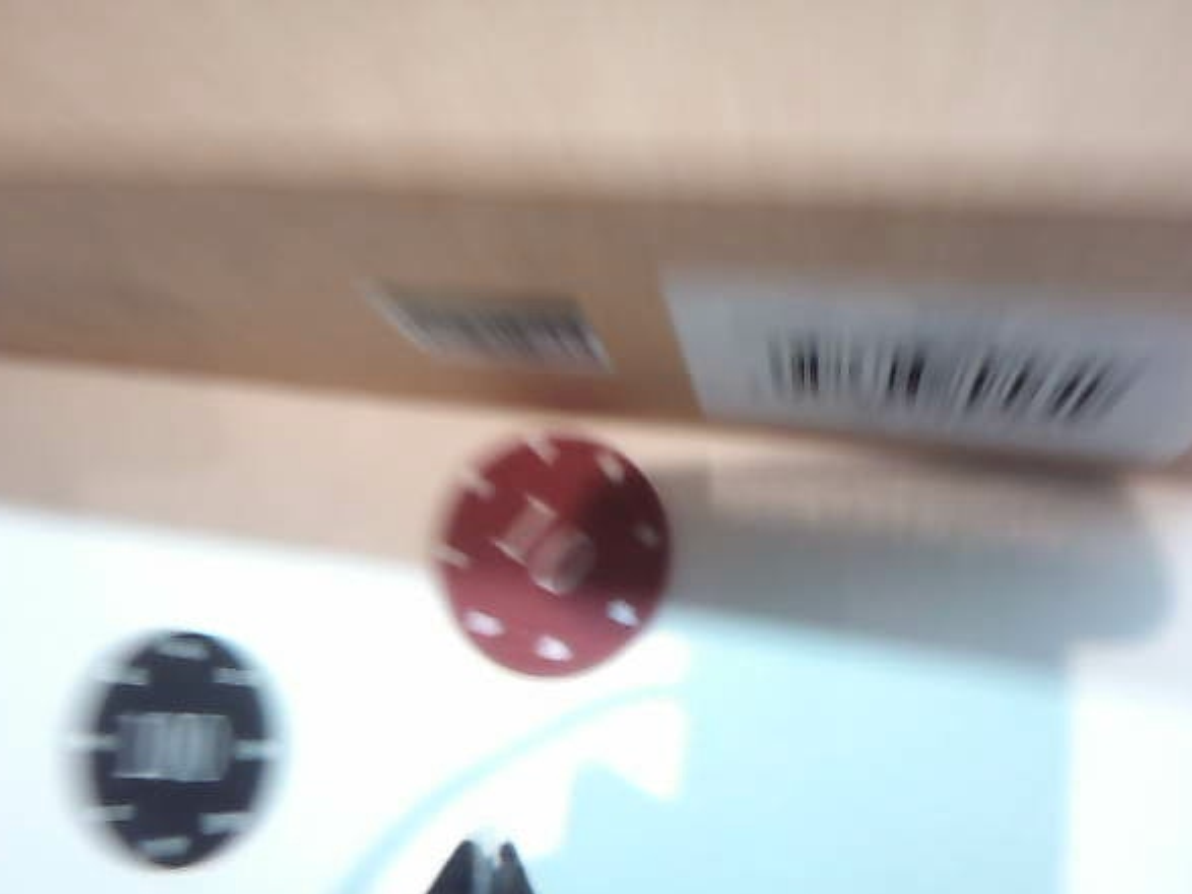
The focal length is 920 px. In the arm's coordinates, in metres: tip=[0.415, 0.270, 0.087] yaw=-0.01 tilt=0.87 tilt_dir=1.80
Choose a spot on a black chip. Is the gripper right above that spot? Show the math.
Black chip: at (177, 748)
Spot straight below the gripper: (592, 822)
Error right in the image ≈ -0.070 m
Error up in the image ≈ 0.009 m
Image right, in the arm's axes = (cos(yaw), sin(yaw)) = (cos(-0.01), sin(-0.01)) = (1.000, -0.010)
Image up, in the arm's axes = (-sin(yaw), cos(yaw)) = (0.010, 1.000)
Move = error right · image right + error up · image up = -0.070 · (1.000, -0.010) + 0.009 · (0.010, 1.000) = (-0.070, 0.010) m
Target = tip + move = (0.415, 0.270) + (-0.070, 0.010) = (0.345, 0.280) m
Distance to move = √((-0.070)² + 0.010²) = 0.071 m
Lined up (within 0.02 m)? 0.071 ≥ 0.02, so no
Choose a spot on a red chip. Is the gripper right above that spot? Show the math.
Red chip: at (555, 551)
Spot straight below the gripper: (592, 822)
Error right in the image ≈ -0.005 m
Error up in the image ≈ 0.040 m
Image right, in the arm's axes = (cos(yaw), sin(yaw)) = (cos(-0.01), sin(-0.01)) = (1.000, -0.010)
Image up, in the arm's axes = (-sin(yaw), cos(yaw)) = (0.010, 1.000)
Move = error right · image right + error up · image up = -0.005 · (1.000, -0.010) + 0.040 · (0.010, 1.000) = (-0.005, 0.040) m
Target = tip + move = (0.415, 0.270) + (-0.005, 0.040) = (0.410, 0.310) m
Distance to move = √((-0.005)² + 0.040²) = 0.040 m
Lined up (within 0.02 m)? 0.040 ≥ 0.02, so no
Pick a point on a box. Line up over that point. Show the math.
Box: at (520, 242)
Spot straight below the gripper: (592, 822)
Error right in the image ≈ 0.008 m (measured parallel to the ground, though from here the point appears left of the landing spot)
Error up in the image ≈ 0.057 m
Image right, in the arm's axes = (cos(yaw), sin(yaw)) = (cos(-0.01), sin(-0.01)) = (1.000, -0.010)
Image up, in the arm's axes = (-sin(yaw), cos(yaw)) = (0.010, 1.000)
Move = error right · image right + error up · image up = 0.008 · (1.000, -0.010) + 0.057 · (0.010, 1.000) = (0.009, 0.057) m
Target = tip + move = (0.415, 0.270) + (0.009, 0.057) = (0.424, 0.327) m
Distance to move = √(0.009² + 0.057²) = 0.058 m
Lined up already (within 0.02 m)? 0.058 ≥ 0.02, so no
